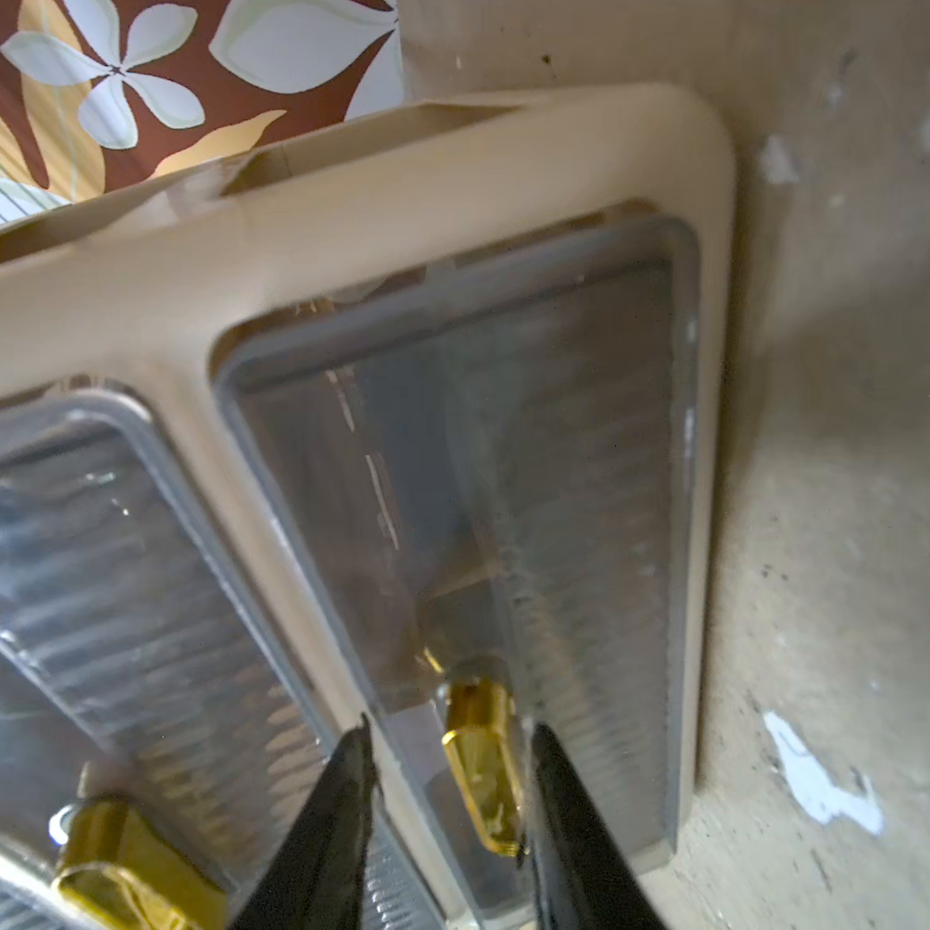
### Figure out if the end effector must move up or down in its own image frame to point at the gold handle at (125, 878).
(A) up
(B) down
B

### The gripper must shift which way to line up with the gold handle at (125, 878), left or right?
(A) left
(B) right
A

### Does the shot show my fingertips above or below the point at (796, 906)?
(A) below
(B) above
B

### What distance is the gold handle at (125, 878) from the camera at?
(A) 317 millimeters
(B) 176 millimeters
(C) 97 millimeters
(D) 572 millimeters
C

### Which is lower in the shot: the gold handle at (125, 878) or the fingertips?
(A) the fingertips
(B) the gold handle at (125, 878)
B

